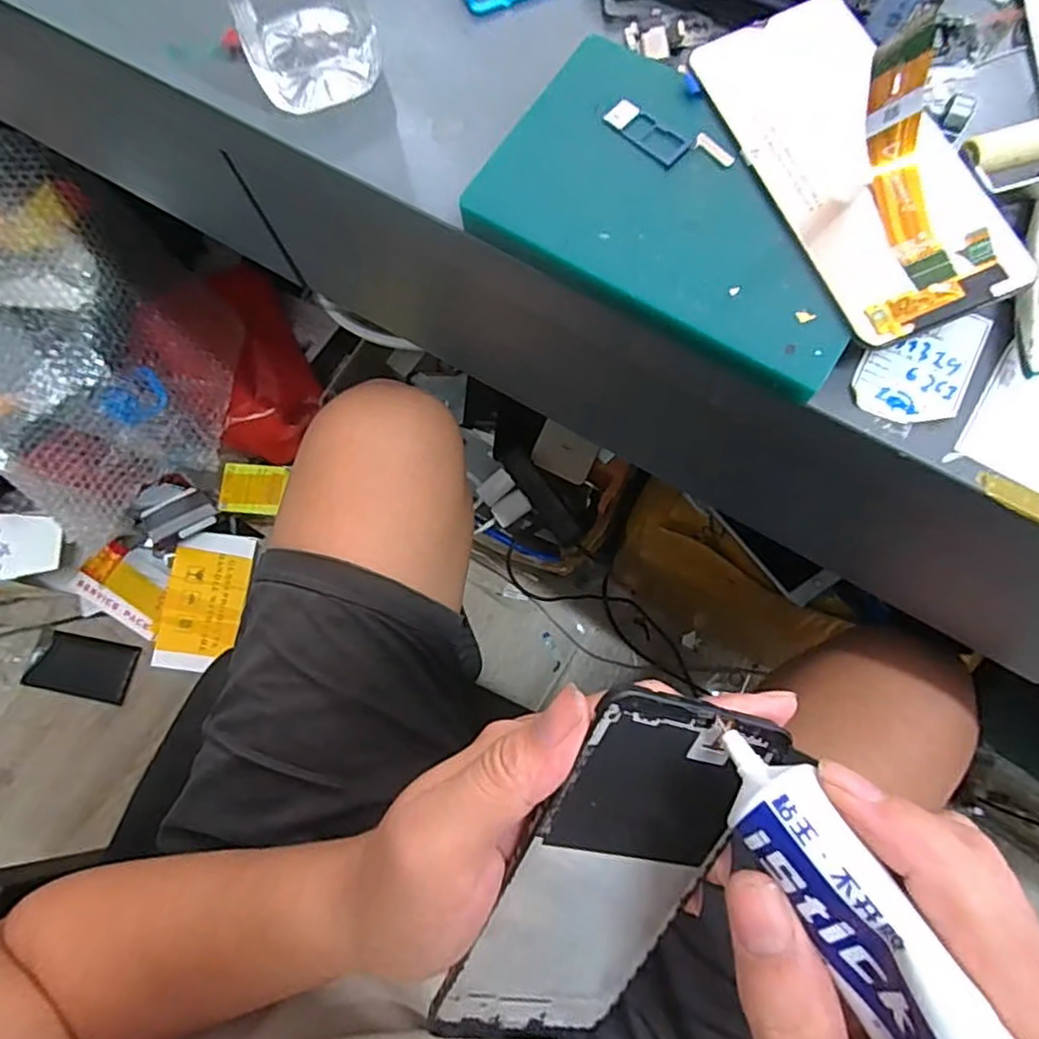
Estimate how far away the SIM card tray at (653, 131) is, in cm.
25.8
